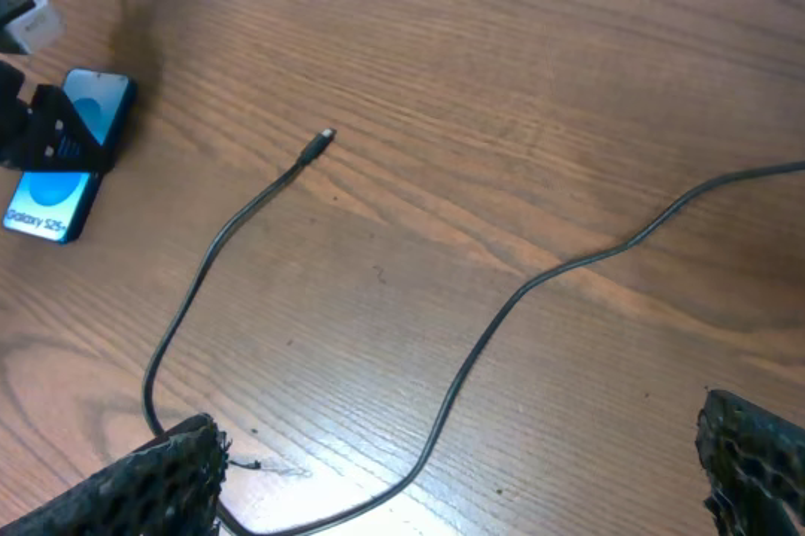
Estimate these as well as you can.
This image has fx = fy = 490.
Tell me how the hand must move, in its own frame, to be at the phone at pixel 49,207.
Left: 0.326 metres, down: 0.049 metres, forward: 0.303 metres.
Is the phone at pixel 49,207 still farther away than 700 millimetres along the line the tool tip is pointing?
No.
